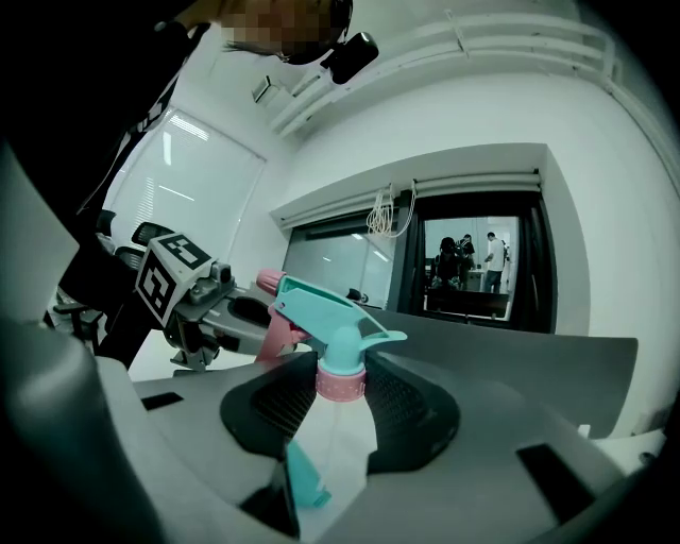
The spot at (411,304) and the pink collar @ (343,384) sit about 35.8 inches from each other.
The spot at (291,196) sits 54.4 inches from the camera.
Of the pink collar @ (343,384) and the spot at (400,235), the one in front from the camera's view is the pink collar @ (343,384).
In this image, the depth of the spot at (355,358) is roughly 3.6 inches.
Of the pair the spot at (421,228) and the spot at (327,228), the one farther out is the spot at (327,228).
The estimated depth of the spot at (431,164) from the camera is 26.8 inches.
